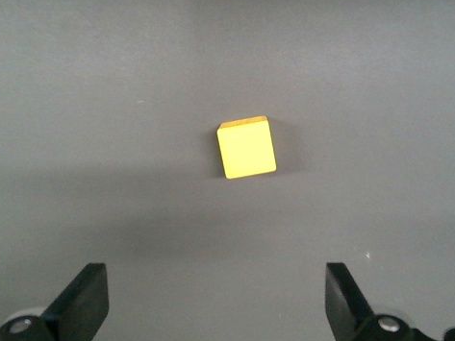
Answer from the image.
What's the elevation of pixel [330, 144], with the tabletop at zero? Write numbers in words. Zero centimetres.
